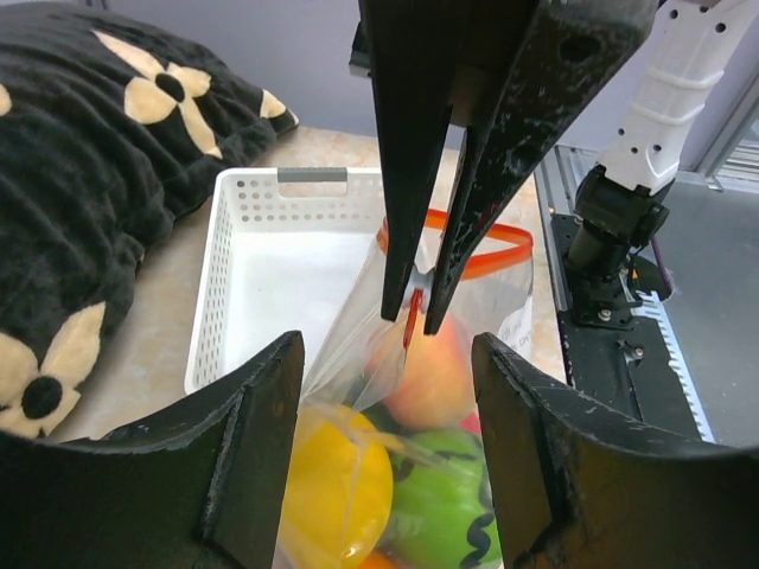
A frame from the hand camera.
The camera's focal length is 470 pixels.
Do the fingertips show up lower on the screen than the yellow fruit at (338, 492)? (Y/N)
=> N
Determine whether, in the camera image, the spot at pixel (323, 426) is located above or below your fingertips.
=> Below
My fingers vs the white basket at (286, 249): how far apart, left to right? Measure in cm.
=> 12.2 cm left
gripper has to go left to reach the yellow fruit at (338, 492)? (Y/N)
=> Y
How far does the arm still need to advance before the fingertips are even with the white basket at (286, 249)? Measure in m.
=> Around 0.307 m
